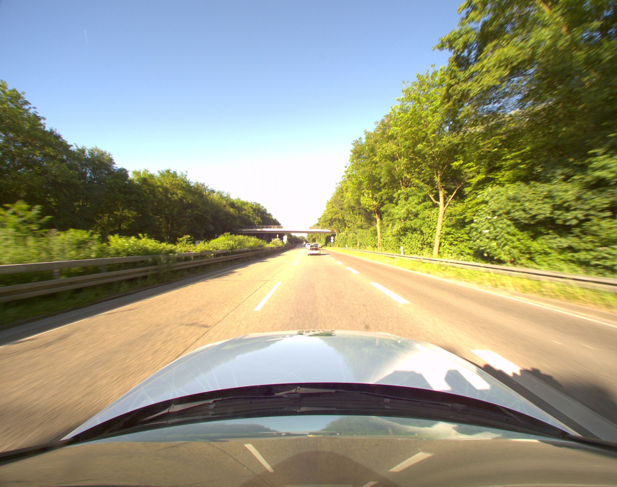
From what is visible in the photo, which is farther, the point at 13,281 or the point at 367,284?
the point at 367,284

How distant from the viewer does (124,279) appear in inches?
296

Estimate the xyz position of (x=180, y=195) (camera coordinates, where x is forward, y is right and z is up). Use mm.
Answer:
(39487, -22652, 7942)

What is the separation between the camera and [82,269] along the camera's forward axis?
264 inches

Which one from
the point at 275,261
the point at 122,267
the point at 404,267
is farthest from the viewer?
the point at 275,261

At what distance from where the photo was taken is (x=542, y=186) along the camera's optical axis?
923 centimetres

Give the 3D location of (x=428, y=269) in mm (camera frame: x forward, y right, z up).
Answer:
(11571, 5807, -1341)

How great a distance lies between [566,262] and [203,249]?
17434 millimetres

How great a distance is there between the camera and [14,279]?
17.5 feet

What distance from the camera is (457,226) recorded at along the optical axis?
14615 millimetres

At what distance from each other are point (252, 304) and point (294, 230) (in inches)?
2713

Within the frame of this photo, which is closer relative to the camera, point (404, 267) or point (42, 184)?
point (404, 267)

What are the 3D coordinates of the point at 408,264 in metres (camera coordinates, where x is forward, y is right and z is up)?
(13.84, 5.73, -1.34)

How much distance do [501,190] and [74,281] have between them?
16.6 meters

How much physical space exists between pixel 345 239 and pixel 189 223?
3439cm

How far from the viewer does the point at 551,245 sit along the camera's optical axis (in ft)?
30.3

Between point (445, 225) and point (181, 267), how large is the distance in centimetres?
1655

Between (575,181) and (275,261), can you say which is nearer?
(575,181)

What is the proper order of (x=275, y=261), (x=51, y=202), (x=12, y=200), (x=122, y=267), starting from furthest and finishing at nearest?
(x=51, y=202) > (x=12, y=200) > (x=275, y=261) > (x=122, y=267)

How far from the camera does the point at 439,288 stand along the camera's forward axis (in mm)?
7878

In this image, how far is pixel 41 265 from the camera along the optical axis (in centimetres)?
547

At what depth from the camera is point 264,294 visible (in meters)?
7.25

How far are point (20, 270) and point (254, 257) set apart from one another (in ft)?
64.6
